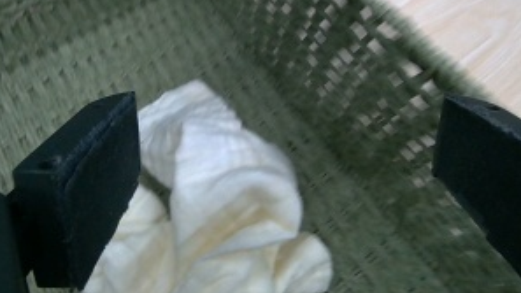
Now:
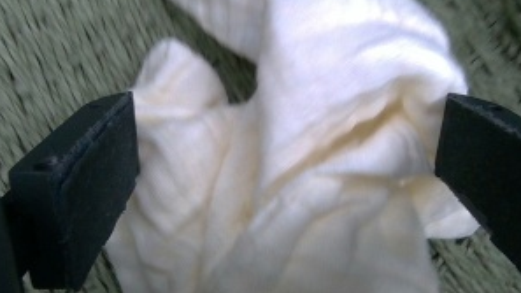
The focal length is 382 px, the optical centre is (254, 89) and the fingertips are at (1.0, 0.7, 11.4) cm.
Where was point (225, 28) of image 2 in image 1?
[162, 174]
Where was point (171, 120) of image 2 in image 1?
[132, 233]
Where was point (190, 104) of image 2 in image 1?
[144, 222]
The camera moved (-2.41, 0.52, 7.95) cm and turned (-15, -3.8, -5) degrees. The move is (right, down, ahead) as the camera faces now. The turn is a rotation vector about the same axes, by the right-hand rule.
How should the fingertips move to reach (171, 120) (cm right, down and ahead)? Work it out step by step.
Match in image 1: (132, 233)
Lens distortion: small
Without the rotation = (132, 233) rotated by (15, 3.8, 5) degrees = (158, 116)
Parallax in x = 158 - 171 = -13 px
Pixels from centre = 158 - 254 = -96 px
Depth = (focal length * move right - pixels from centre * move ahead) / parallax = (382 * (-2.41) - (-96) * 7.95) / (-13) = (-920.62 - (-763.2)) / (-13) = -157.42 / (-13) = 12.1 cm
Right of the camera = (x - centre x) * depth / focal length = (171 - 254) * 12.1 / 382 = -2.6 cm
Down from the camera = (y - centre y) * depth / focal length = (120 - 89) * 12.1 / 382 = 1.0 cm
Offset = (right, down, depth) - fingertips = (-2.6, 1.0, 12.1) - (1.0, 0.7, 11.4) = (-3.6, 0.3, 0.7) cm
If I closed now, would that point be between the fingertips? maybe
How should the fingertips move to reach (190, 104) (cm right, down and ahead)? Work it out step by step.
Match in image 1: (144, 222)
Lens distortion: small
Without the rotation = (144, 222) rotated by (15, 3.8, 5) degrees = (170, 108)
Parallax in x = 170 - 190 = -20 px
Pixels from centre = 170 - 254 = -84 px
Depth = (focal length * move right - pixels from centre * move ahead) / parallax = (382 * (-2.41) - (-84) * 7.95) / (-20) = (-920.62 - (-667.8)) / (-20) = -252.82 / (-20) = 12.6 cm
Right of the camera = (x - centre x) * depth / focal length = (190 - 254) * 12.6 / 382 = -2.1 cm
Down from the camera = (y - centre y) * depth / focal length = (104 - 89) * 12.6 / 382 = 0.5 cm
Offset = (right, down, depth) - fingertips = (-2.1, 0.5, 12.6) - (1.0, 0.7, 11.4) = (-3.1, -0.2, 1.2) cm
If I closed now, would that point be between the fingertips? maybe
